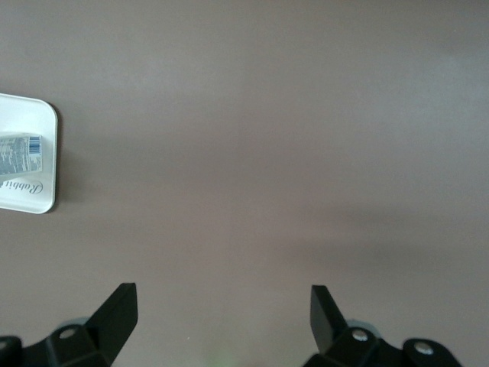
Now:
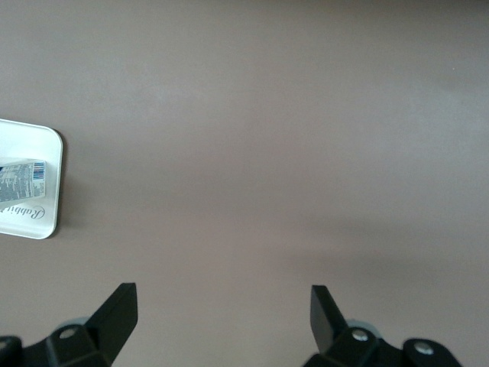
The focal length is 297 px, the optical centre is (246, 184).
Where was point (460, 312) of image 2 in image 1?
[457, 279]
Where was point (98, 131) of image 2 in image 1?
[93, 104]
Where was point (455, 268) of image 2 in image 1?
[453, 236]
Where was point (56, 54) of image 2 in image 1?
[46, 24]
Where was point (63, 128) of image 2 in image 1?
[57, 101]
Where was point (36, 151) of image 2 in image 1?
[30, 125]
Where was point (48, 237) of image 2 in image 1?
[47, 212]
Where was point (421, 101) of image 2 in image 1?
[420, 66]
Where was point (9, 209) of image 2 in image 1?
[7, 183]
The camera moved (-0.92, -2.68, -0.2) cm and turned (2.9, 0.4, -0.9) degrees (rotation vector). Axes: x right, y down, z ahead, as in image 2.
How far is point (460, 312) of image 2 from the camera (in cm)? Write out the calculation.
Same point in image 1: (457, 279)
Lens distortion: small
Corrected for the turn = (457, 279) rotated by (-2.9, -0.4, 0.9) degrees = (456, 299)
Shift in y = 299 − 312 = -13 px
Pixels from centre = 299 − 184 = 115 px
Depth = (focal length × move down − pixels from centre × move ahead) ÷ shift = (297 × (-2.68) − 115 × (-0.2)) ÷ (-13) = (-795.96 − (-23)) ÷ (-13) = -772.96 ÷ (-13) = 59.5 cm
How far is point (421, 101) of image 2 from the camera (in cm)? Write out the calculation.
Same point in image 1: (420, 66)
Lens distortion: small
Corrected for the turn = (420, 66) rotated by (-2.9, -0.4, 0.9) degrees = (416, 86)
Shift in y = 86 − 101 = -15 px
Pixels from centre = 86 − 184 = -98 px
Depth = (focal length × move down − pixels from centre × move ahead) ÷ shift = (297 × (-2.68) − (-98) × (-0.2)) ÷ (-15) = (-795.96 − 19.6) ÷ (-15) = -815.56 ÷ (-15) = 54.4 cm
